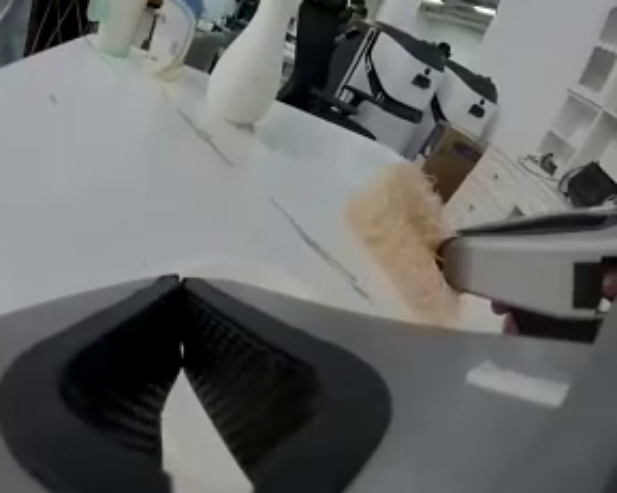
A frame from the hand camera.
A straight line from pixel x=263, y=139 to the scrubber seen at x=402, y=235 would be 13.4 inches long.
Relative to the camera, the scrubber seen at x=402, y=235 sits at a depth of 6.6 inches.
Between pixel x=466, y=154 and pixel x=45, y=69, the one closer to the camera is pixel x=45, y=69.
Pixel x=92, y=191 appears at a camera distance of 8.7 inches.
